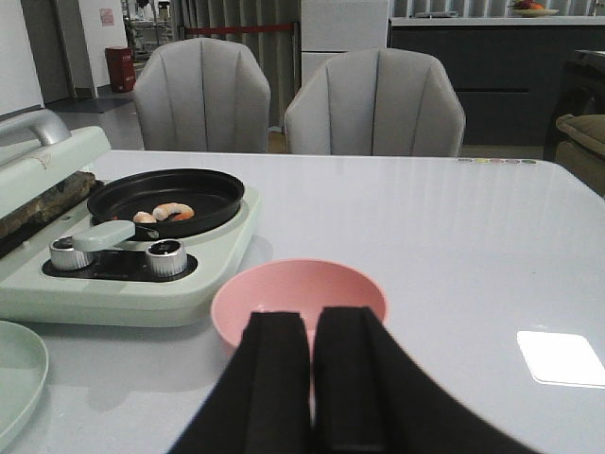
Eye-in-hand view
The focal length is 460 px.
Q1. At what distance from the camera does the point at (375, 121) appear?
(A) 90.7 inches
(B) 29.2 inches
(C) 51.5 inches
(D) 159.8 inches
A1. C

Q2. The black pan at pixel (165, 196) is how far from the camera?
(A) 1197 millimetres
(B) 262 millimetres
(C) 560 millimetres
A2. C

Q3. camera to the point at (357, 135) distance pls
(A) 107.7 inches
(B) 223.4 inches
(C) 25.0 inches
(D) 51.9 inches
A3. D

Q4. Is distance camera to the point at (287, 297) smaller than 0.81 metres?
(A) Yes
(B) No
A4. A

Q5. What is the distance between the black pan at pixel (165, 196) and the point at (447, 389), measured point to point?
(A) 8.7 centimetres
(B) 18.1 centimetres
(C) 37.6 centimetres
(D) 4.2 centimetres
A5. C

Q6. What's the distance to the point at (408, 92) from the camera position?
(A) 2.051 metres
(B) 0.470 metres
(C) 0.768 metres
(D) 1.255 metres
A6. D

